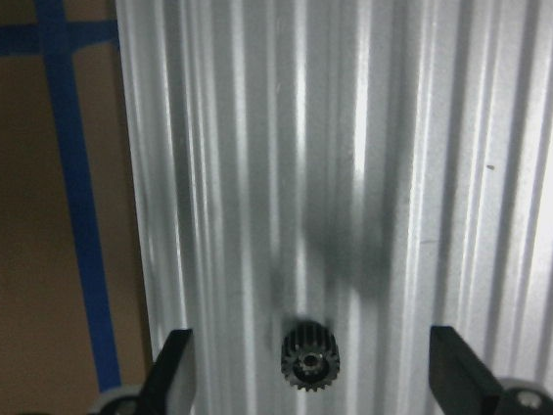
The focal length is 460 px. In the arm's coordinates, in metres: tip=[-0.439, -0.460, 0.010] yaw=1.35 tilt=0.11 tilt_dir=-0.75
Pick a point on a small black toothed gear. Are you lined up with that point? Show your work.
Small black toothed gear: at (309, 353)
Spot straight below the gripper: (309, 341)
Gap right in the image ≈ 0.000 m
Gap up in the image ≈ -0.006 m
Image right, in the arm's axes = (cos(yaw), sin(yaw)) = (cos(1.35), sin(1.35)) = (0.219, 0.976)
Image up, in the arm's axes = (-sin(yaw), cos(yaw)) = (-0.976, 0.219)
Move = gap right × image right + gap up × image up = 0.000 × (0.219, 0.976) + (-0.006) × (-0.976, 0.219) = (0.006, -0.001) m
Goal = tip + move = (-0.439, -0.460) + (0.006, -0.001) = (-0.433, -0.461) m
Length of the move = √(0.006² + (-0.001)²) = 0.006 m
Lined up (within 0.02 m)? 0.006 < 0.02, so yes
